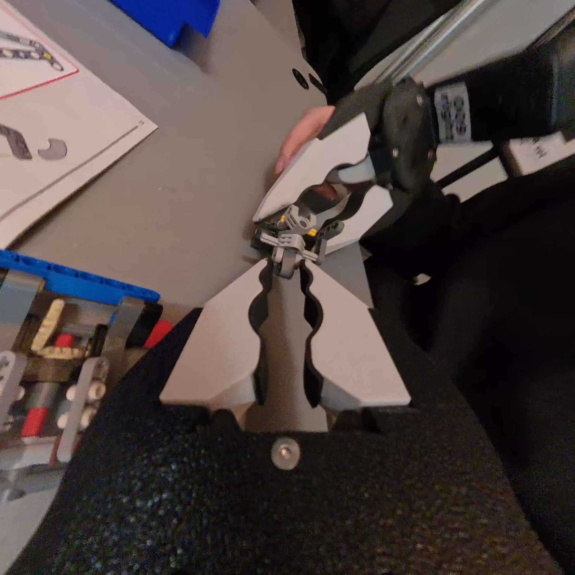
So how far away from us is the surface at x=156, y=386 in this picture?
6.7 centimeters
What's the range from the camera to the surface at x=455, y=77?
15.5 centimeters
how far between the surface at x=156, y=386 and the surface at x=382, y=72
417.4 centimeters
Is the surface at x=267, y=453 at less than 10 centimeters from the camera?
Yep
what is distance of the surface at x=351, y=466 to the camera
4.8 centimeters
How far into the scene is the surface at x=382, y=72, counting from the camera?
300.3 centimeters
